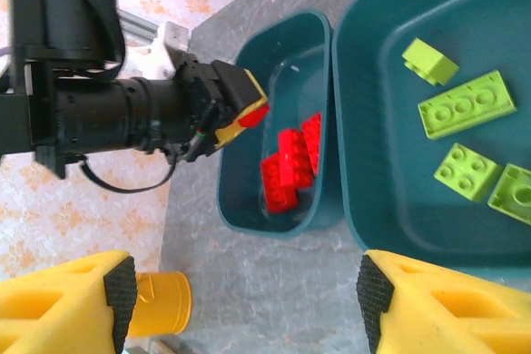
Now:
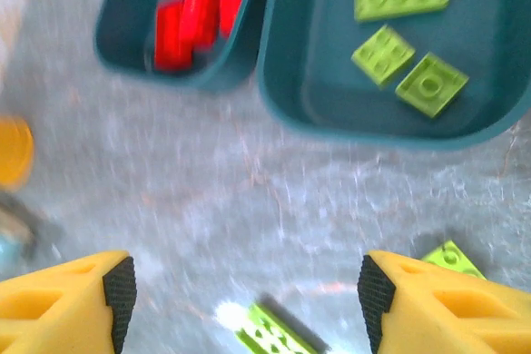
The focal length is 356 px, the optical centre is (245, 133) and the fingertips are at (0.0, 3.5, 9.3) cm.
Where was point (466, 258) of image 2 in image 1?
out of view
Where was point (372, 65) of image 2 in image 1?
[457, 184]
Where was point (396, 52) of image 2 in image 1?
[476, 167]
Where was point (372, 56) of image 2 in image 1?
[454, 175]
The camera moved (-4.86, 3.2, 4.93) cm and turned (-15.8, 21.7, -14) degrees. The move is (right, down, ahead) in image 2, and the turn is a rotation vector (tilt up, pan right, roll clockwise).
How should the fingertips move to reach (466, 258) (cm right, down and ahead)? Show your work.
Match in image 1: out of view, so can't triangulate
Estimated depth ≈ 21.9 cm
Right of the camera ≈ 13.8 cm
Down from the camera ≈ 7.8 cm
Offset = (right, down, depth) − fingertips = (13.8, 7.8, 21.9) − (0.0, 3.5, 9.3) = (13.8, 4.3, 12.6) cm
Between the fingers? no
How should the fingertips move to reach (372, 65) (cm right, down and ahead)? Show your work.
Match in image 1: (457, 184)
Lens distortion: small
Corrected for the turn = (457, 184) rotated by (15.8, -21.7, 14) degrees = (296, 113)
Parallax in x = 296 − 372 = -76 px
Pixels from centre = 296 − 245 = 51 px
Depth = (focal length × move right − pixels from centre × move ahead) / parallax = (356 × (-4.86) − 51 × 4.93) / (-76) = (-1730.16 − 251.43) / (-76) = -1981.59 / (-76) = 26.1 cm
Right of the camera = (x − centre x) × depth / focal length = (372 − 245) × 26.1 / 356 = 9.3 cm
Down from the camera = (y − centre y) × depth / focal length = (65 − 133) × 26.1 / 356 = -5.0 cm
Offset = (right, down, depth) − fingertips = (9.3, -5.0, 26.1) − (0.0, 3.5, 9.3) = (9.3, -8.5, 16.8) cm
Between the fingers? no
